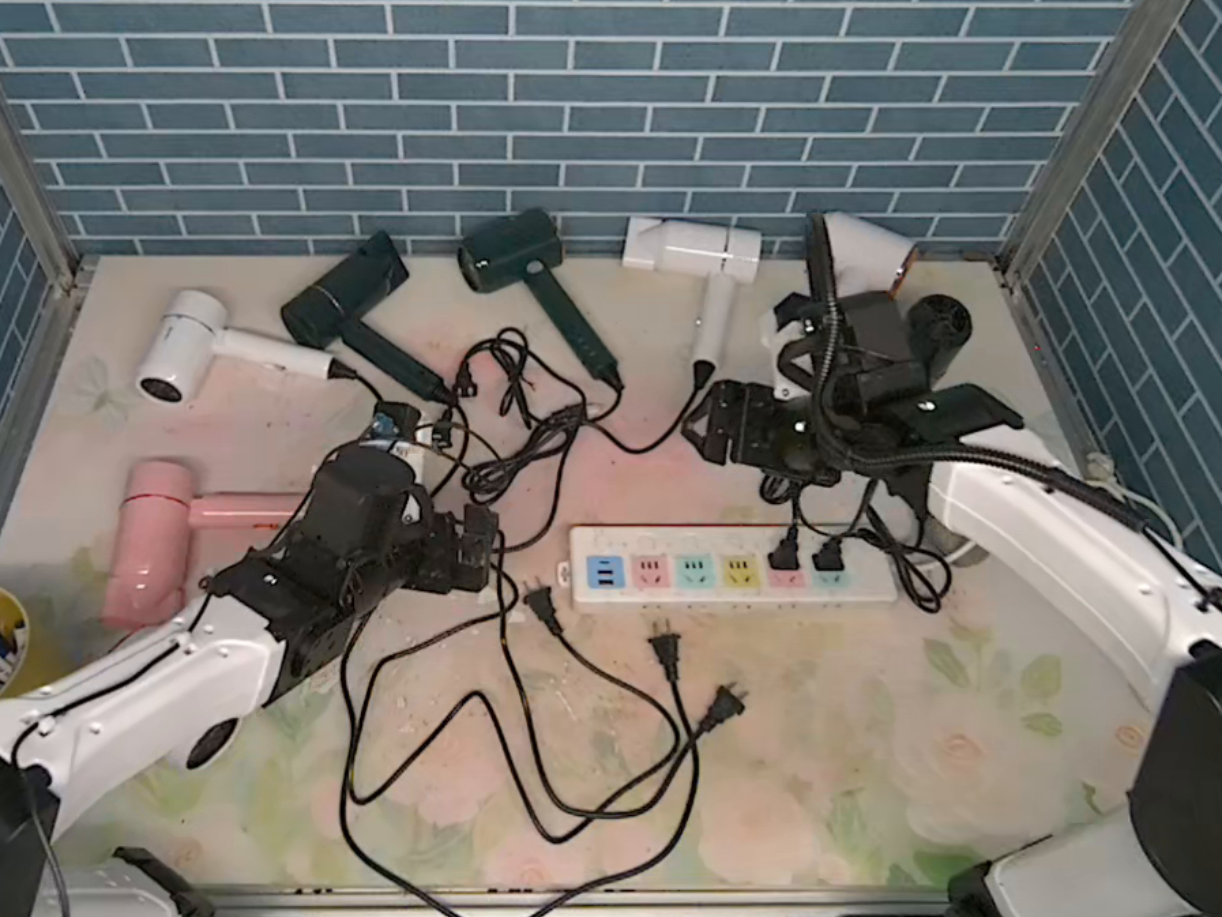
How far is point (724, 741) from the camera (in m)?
0.870
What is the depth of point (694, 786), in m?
0.843
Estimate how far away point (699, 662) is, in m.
0.916
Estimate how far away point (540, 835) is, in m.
0.810
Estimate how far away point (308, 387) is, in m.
1.114
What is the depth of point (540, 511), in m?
0.993
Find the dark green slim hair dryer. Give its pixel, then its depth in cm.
(329, 314), 111.8 cm
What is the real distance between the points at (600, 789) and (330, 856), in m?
0.226
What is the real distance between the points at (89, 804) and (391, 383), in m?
0.655
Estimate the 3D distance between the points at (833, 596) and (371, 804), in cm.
45.3
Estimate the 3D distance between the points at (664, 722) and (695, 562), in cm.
14.9
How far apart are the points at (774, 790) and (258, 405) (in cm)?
64.1
